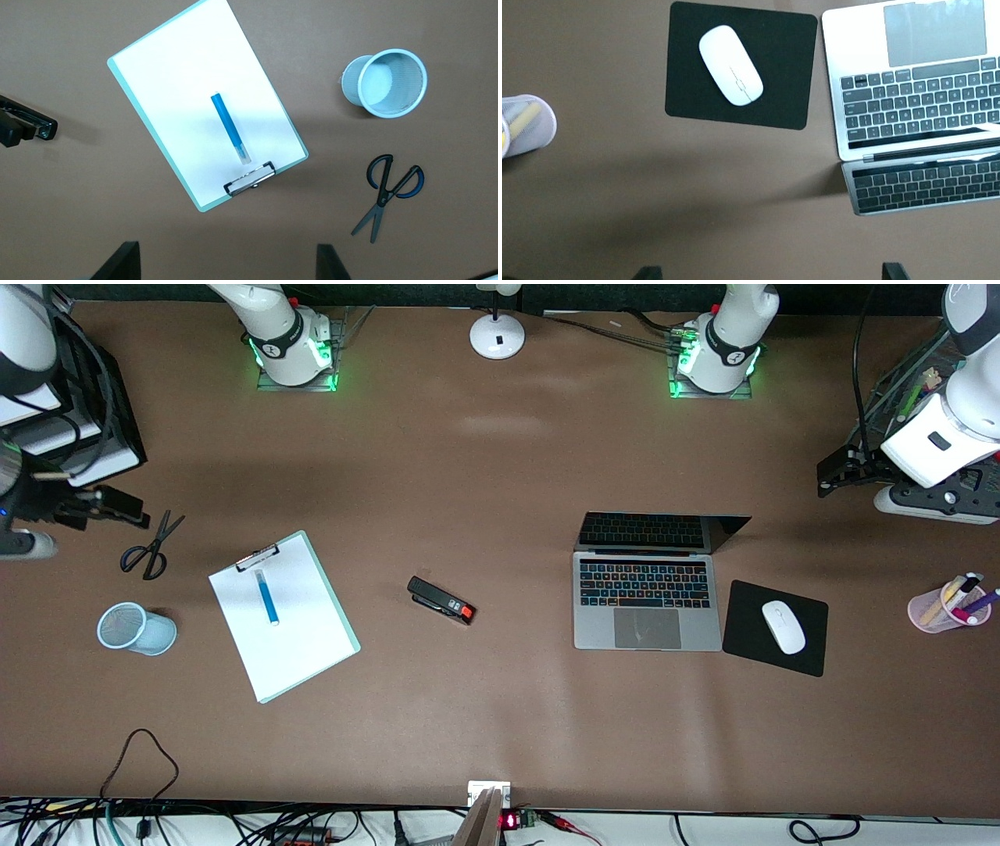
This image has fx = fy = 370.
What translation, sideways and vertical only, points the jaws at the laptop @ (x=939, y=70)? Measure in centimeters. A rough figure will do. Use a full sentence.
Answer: Pointing the fingers straight at the laptop @ (x=939, y=70) calls for a shift of 20 cm right and 12 cm up.
